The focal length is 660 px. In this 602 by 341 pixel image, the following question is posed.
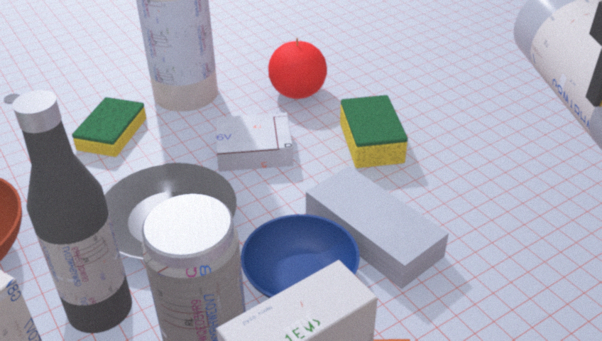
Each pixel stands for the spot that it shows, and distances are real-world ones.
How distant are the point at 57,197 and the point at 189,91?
0.372 m

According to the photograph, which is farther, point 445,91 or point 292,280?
point 445,91

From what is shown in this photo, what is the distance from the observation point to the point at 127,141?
0.813 meters

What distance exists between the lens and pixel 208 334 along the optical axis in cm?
52.3

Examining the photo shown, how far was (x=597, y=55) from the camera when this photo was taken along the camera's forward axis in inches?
21.94

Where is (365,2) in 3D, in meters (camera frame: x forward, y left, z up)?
(1.113, -0.108, 0.283)

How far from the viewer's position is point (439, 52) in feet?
3.218

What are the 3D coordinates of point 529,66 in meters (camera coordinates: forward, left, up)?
(0.949, -0.329, 0.150)

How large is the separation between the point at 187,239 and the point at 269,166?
304mm

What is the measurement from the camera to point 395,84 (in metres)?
0.915

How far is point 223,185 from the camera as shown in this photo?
2.386 feet

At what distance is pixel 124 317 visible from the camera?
1.997ft

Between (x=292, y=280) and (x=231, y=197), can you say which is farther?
(x=231, y=197)

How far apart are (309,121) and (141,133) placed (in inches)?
8.41

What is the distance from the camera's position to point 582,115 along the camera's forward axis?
56.5 centimetres

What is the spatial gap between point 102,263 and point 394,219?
28.2cm

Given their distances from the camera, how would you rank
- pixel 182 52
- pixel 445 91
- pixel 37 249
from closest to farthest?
pixel 37 249 → pixel 182 52 → pixel 445 91

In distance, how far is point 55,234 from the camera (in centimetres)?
51.7

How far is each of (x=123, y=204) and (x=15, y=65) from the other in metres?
0.386

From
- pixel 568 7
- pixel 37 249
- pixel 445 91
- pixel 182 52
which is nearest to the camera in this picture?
pixel 568 7

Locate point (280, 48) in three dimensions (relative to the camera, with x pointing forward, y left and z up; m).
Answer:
(0.858, 0.026, 0.158)

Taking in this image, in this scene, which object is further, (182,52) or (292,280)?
(182,52)

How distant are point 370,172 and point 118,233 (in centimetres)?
28.9
